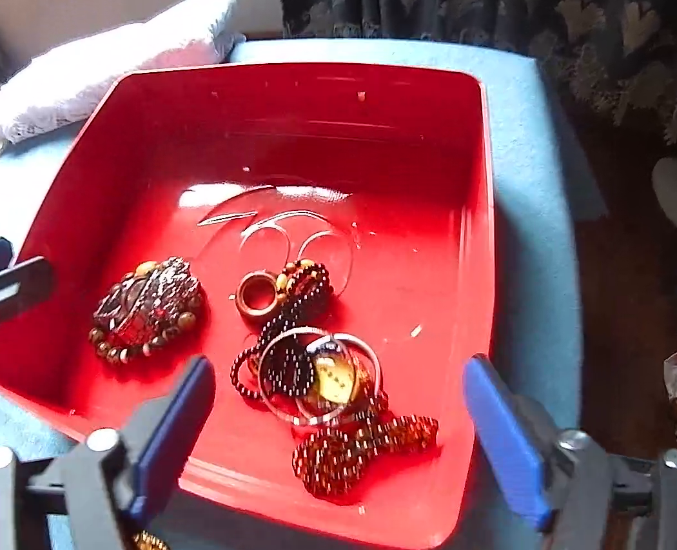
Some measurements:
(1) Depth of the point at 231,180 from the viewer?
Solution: Estimated at 26.2 cm.
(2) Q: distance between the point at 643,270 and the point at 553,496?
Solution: Estimated: 95.0 cm.
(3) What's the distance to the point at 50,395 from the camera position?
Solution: Looks like 20.0 cm.
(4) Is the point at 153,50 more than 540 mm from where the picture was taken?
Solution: no
